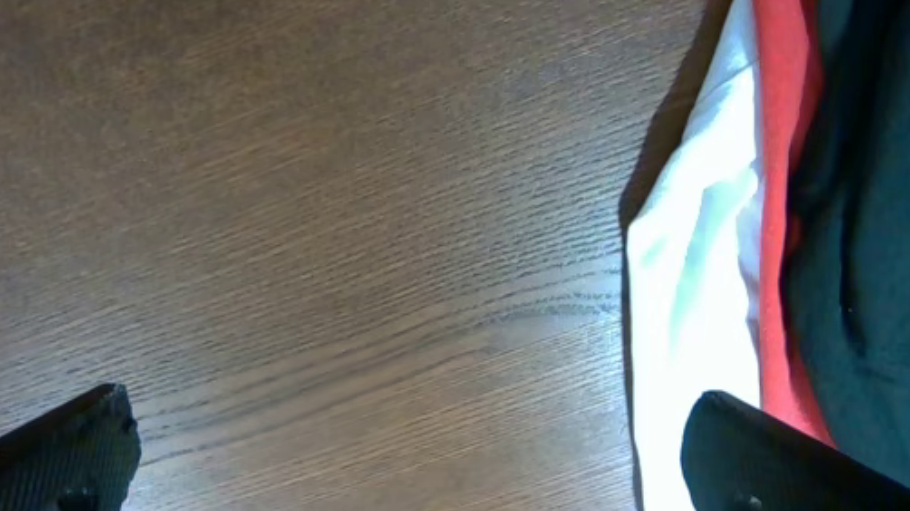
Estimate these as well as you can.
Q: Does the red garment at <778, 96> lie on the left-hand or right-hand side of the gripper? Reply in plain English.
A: The red garment at <778, 96>? right.
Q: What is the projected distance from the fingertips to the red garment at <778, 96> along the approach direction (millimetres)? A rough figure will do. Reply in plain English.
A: 112 mm ahead.
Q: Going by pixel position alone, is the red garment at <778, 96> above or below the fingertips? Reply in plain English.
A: The red garment at <778, 96> appears above the fingertips in the picture.
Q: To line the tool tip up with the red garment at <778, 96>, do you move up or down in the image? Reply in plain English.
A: Up, in the camera frame.
